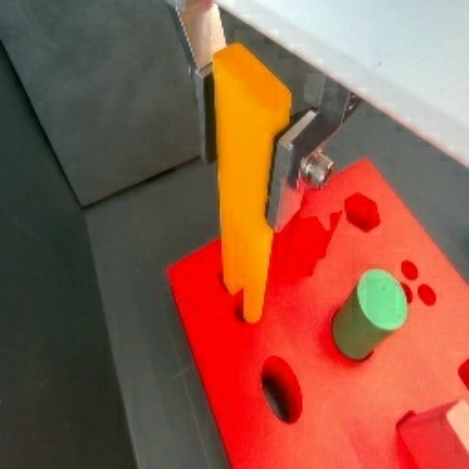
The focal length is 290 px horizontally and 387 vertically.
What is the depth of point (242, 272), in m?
0.198
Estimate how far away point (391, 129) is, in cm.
40.5
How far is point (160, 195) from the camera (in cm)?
34.4
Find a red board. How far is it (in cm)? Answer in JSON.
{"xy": [347, 413], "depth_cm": 20.3}
